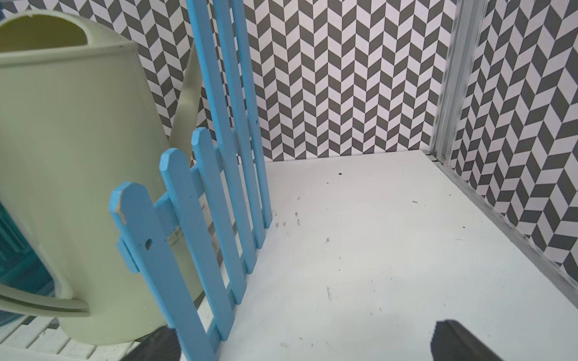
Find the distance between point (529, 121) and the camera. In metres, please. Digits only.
0.373

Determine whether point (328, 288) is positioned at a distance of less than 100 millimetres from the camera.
Nope

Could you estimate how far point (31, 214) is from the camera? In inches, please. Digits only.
6.2

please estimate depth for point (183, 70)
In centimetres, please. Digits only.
46.8

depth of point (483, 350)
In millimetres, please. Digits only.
74

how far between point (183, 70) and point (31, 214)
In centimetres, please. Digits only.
37.5

